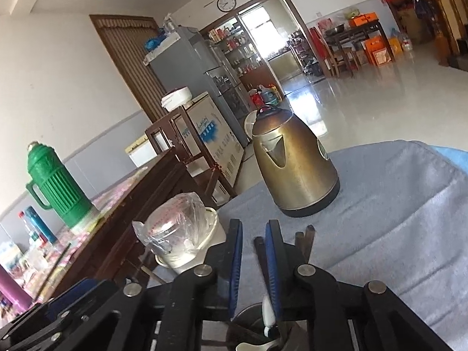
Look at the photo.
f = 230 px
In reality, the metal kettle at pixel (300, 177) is 137mm wide.
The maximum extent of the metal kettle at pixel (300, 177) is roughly 245mm.
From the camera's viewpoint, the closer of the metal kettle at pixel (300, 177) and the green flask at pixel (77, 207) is the metal kettle.
